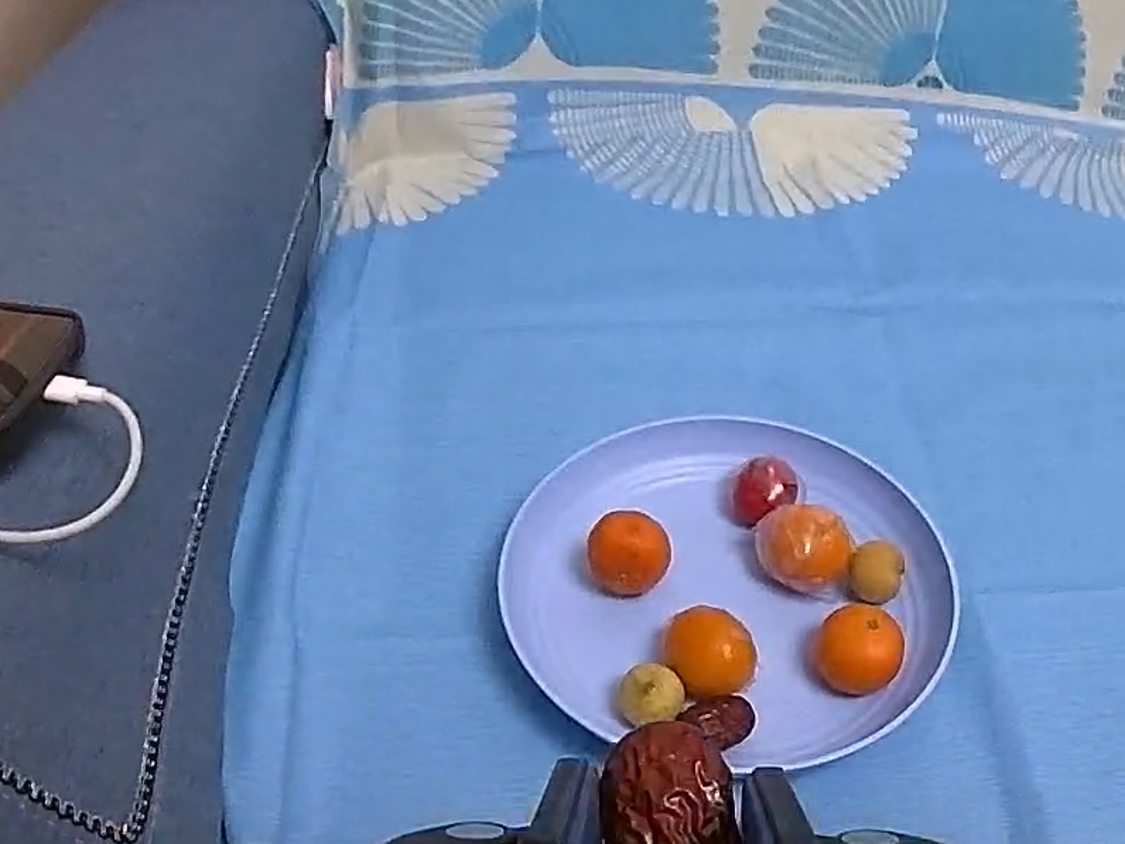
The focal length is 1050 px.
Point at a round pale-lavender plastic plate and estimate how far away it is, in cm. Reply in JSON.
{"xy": [577, 638], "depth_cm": 44.4}
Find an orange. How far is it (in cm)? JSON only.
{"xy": [860, 645], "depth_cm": 42.2}
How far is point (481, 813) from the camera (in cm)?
39.1
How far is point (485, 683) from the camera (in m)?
0.432
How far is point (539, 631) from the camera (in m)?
0.440
